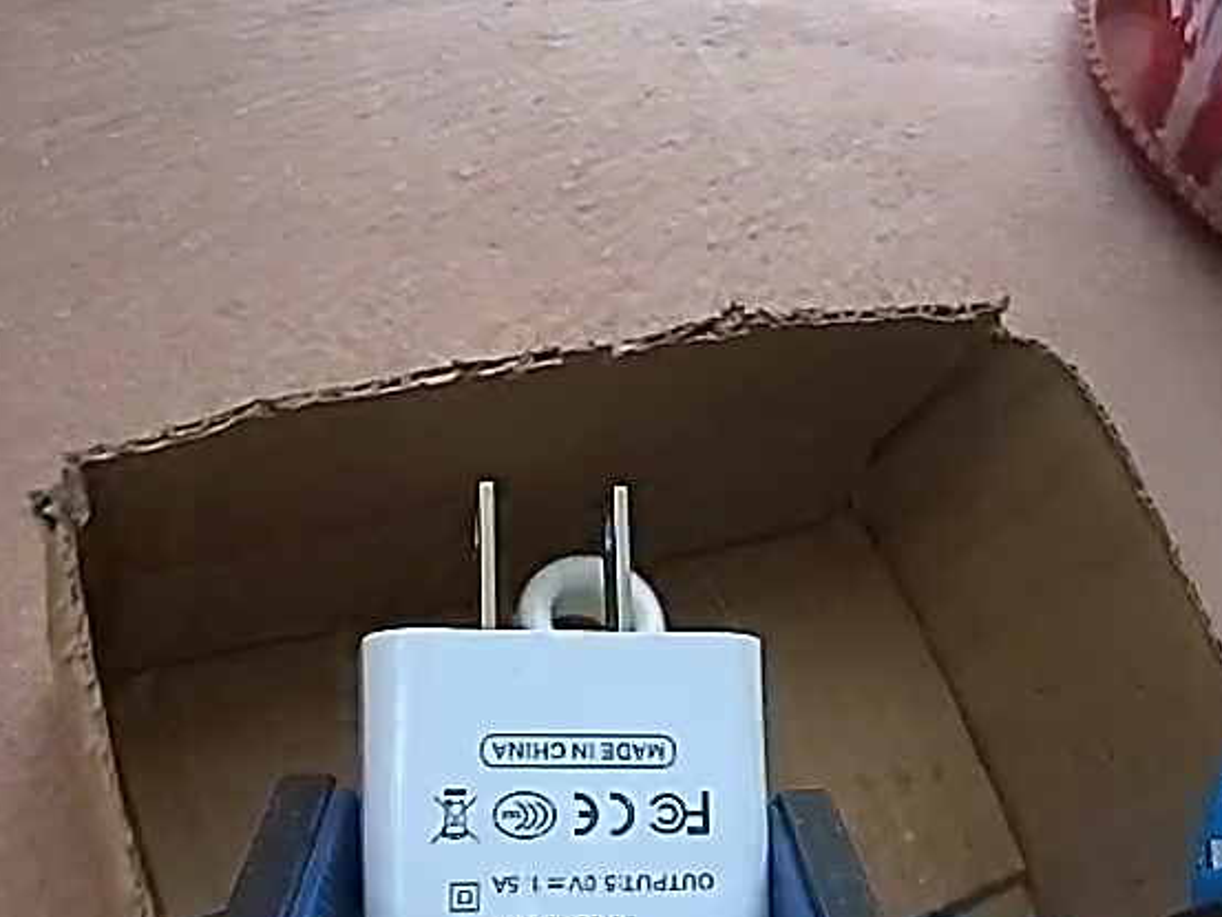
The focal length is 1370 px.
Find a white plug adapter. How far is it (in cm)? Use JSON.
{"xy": [566, 803], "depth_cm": 10.5}
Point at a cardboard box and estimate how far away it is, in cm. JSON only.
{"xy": [898, 493], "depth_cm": 26.0}
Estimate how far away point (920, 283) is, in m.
0.324
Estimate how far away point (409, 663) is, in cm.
10.6
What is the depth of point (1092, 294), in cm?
34.6
